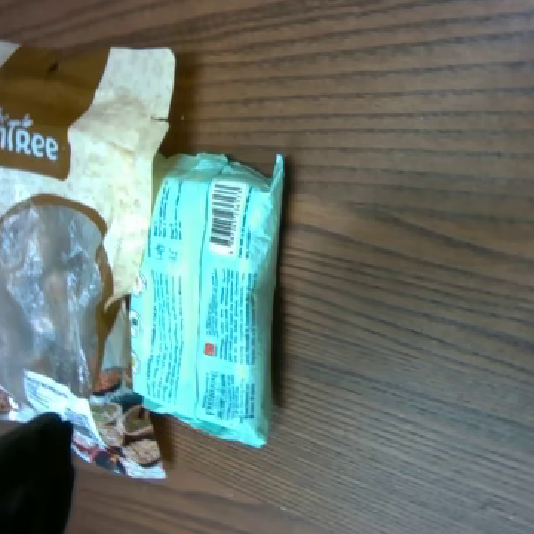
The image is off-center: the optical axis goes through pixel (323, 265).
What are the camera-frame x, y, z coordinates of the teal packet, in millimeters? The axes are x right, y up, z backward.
-51, -11, -205

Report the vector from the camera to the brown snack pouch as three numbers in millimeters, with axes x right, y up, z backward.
-118, 60, -207

